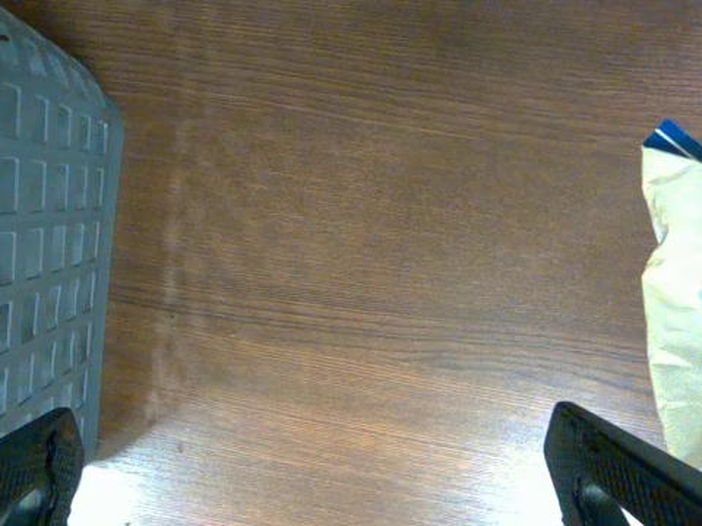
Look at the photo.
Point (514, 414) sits 36 centimetres from the camera.
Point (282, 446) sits 38 centimetres from the camera.
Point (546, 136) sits 34 centimetres from the camera.
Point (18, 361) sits 25 centimetres from the camera.
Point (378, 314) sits 36 centimetres from the camera.
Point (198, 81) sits 35 centimetres from the camera.
